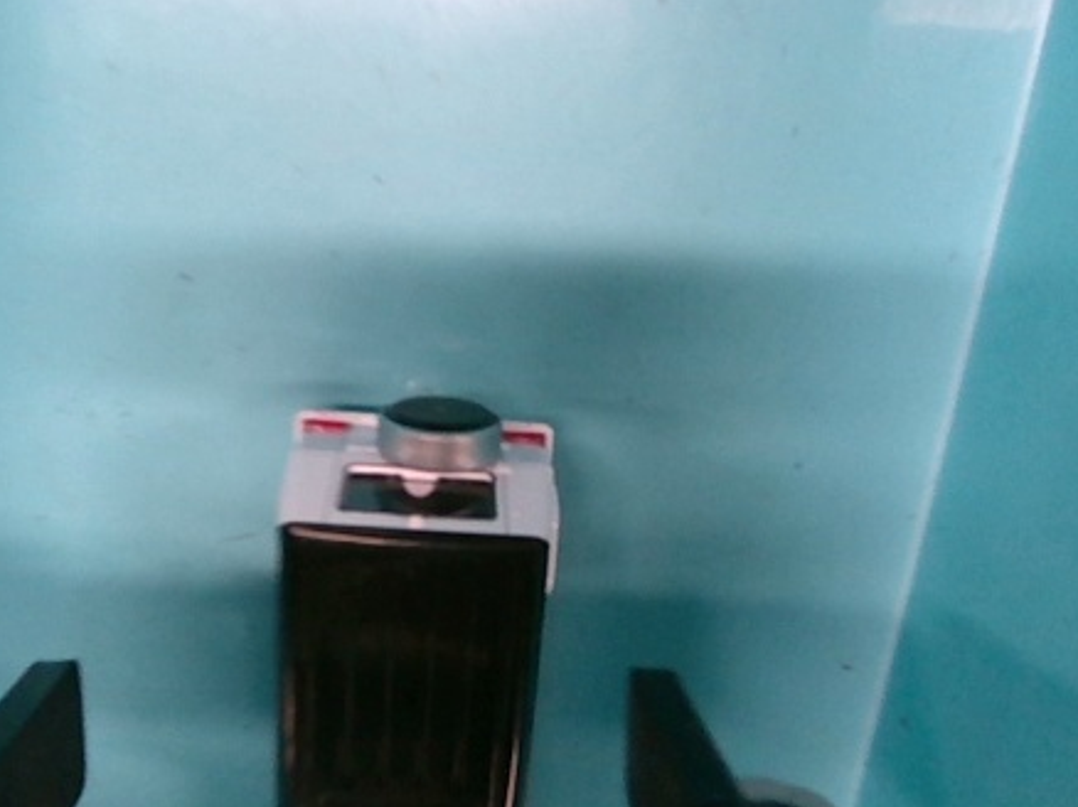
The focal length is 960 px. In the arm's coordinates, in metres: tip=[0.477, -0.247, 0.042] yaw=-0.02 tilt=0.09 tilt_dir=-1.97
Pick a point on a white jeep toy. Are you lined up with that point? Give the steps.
White jeep toy: pixel (412, 702)
Where the gripper would land: (364, 694)
Error right in the image ≈ 0.008 m
Error up in the image ≈ 0.001 m
Image right, in the arm's axes = (cos(yaw), sin(yaw)) = (cos(-0.02), sin(-0.02)) = (1.000, -0.020)
Image up, in the arm's axes = (-sin(yaw), cos(yaw)) = (0.020, 1.000)
Move = error right · image right + error up · image up = 0.008 · (1.000, -0.020) + 0.001 · (0.020, 1.000) = (0.008, 0.001) m
Target = tip + move = (0.477, -0.247) + (0.008, 0.001) = (0.485, -0.246) m
Distance to move = √(0.008² + 0.001²) = 0.008 m
Lined up (within 0.02 m)? 0.008 < 0.02, so yes
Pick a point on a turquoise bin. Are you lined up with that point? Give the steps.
Turquoise bin: pixel (444, 124)
Where the gripper would land: (364, 694)
Error right in the image ≈ 0.014 m
Error up in the image ≈ 0.096 m
Image right, in the arm's axes = (cos(yaw), sin(yaw)) = (cos(-0.02), sin(-0.02)) = (1.000, -0.020)
Image up, in the arm's axes = (-sin(yaw), cos(yaw)) = (0.020, 1.000)
Move = error right · image right + error up · image up = 0.014 · (1.000, -0.020) + 0.096 · (0.020, 1.000) = (0.016, 0.096) m
Target = tip + move = (0.477, -0.247) + (0.016, 0.096) = (0.493, -0.151) m
Distance to move = √(0.016² + 0.096²) = 0.097 m
Lined up (within 0.02 m)? 0.097 ≥ 0.02, so no
